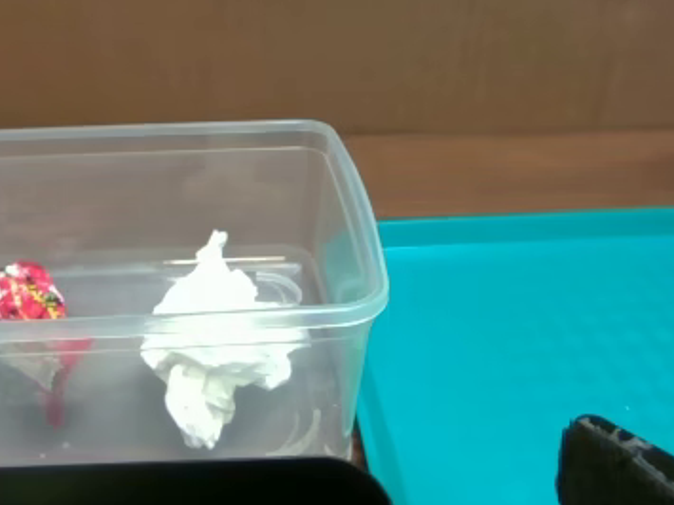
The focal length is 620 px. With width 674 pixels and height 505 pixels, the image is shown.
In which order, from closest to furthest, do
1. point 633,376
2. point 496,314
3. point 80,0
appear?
1. point 633,376
2. point 496,314
3. point 80,0

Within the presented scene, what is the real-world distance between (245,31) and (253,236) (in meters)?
0.25

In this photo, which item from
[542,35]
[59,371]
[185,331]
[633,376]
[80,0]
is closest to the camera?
[185,331]

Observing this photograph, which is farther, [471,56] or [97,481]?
[471,56]

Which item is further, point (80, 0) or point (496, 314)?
point (80, 0)

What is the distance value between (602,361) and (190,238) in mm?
253

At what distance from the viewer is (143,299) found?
0.38 m

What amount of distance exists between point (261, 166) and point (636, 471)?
0.31 meters

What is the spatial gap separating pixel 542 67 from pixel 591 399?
372 mm

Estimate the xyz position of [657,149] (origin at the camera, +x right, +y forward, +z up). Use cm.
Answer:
(30.1, 61.3, 9.9)

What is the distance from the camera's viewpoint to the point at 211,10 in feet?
1.78

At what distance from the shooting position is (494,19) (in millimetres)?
570

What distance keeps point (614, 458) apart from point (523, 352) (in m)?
0.28

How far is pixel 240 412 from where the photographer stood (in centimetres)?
27.0

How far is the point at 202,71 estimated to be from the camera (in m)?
0.57

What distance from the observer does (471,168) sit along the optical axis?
1.852ft

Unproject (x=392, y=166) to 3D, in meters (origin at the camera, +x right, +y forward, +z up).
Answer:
(0.048, 0.563, 0.079)

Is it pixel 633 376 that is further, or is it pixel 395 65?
pixel 395 65

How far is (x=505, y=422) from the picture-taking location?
0.32 meters

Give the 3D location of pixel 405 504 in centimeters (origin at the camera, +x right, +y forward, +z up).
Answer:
(2.8, 27.5, -10.8)

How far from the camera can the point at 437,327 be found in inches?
14.81

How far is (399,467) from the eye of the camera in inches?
11.44

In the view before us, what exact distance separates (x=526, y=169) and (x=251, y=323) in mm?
412
